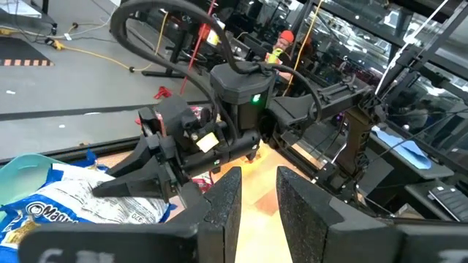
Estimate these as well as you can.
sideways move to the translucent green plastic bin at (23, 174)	298 mm to the left
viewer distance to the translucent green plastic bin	316 mm
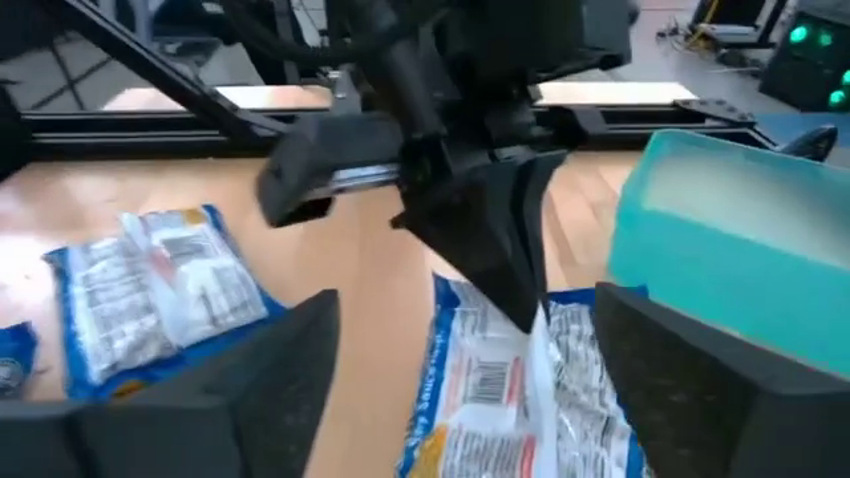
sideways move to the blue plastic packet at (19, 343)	228 mm to the left
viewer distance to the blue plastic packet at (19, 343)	227 mm
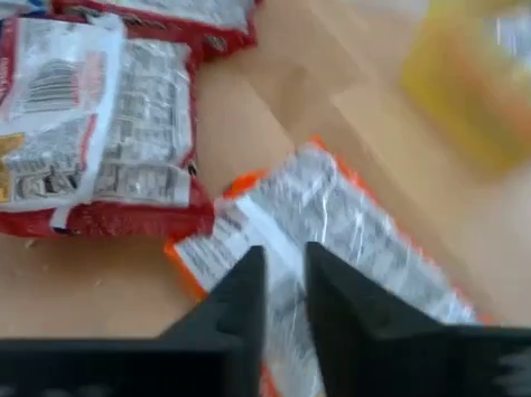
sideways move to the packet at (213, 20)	34 mm to the left
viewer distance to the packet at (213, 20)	228 mm
